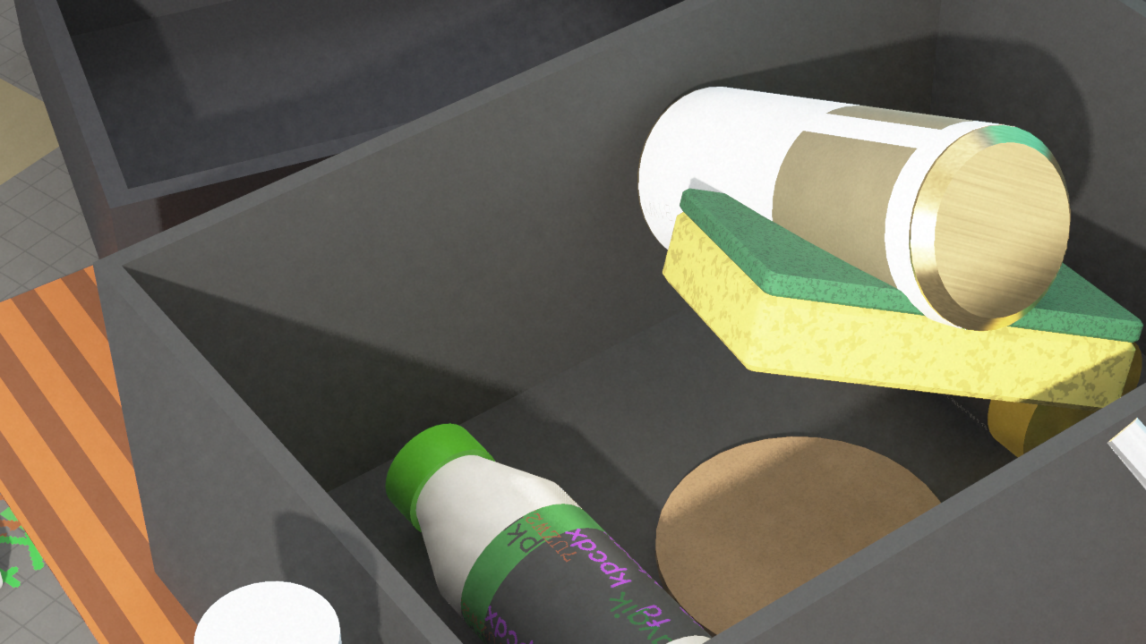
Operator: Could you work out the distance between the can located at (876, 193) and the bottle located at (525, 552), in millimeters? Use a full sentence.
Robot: Taking depth into account, the can located at (876, 193) and the bottle located at (525, 552) are 134 mm apart.
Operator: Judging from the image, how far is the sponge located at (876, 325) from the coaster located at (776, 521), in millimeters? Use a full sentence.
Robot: The vector from the sponge located at (876, 325) to the coaster located at (776, 521) has a length of 110 mm.
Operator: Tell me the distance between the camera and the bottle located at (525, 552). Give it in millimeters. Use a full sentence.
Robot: The camera sees the bottle located at (525, 552) at a depth of 643 mm.
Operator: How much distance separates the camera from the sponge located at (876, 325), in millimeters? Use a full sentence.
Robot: The camera sees the sponge located at (876, 325) at a depth of 612 mm.
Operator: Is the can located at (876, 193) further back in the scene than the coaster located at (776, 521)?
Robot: Nope.
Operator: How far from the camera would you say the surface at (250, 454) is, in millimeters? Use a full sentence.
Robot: The camera is separated from the surface at (250, 454) by 578 mm.
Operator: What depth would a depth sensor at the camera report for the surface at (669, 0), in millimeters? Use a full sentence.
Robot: The surface at (669, 0) appears at a camera distance of 898 mm.
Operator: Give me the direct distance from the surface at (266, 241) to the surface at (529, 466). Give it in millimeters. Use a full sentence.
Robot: Going straight from the surface at (266, 241) to the surface at (529, 466) covers 125 mm.
